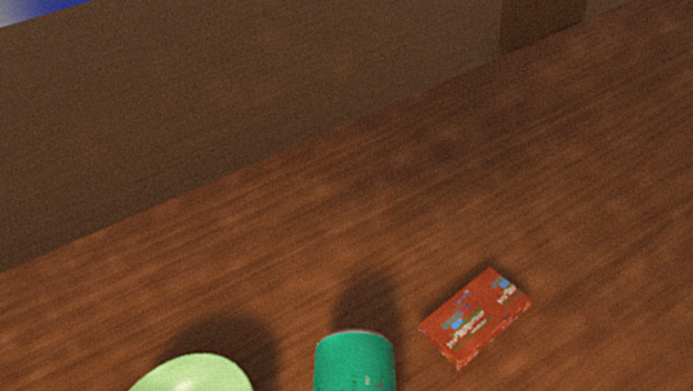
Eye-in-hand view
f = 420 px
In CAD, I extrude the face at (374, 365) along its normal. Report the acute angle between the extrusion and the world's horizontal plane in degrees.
approximately 54 degrees

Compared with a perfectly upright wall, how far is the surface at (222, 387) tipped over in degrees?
approximately 54 degrees

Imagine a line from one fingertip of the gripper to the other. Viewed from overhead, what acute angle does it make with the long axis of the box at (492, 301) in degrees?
approximately 37 degrees

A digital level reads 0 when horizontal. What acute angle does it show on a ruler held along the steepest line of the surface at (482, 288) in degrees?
approximately 0 degrees

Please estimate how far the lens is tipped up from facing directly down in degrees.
approximately 46 degrees

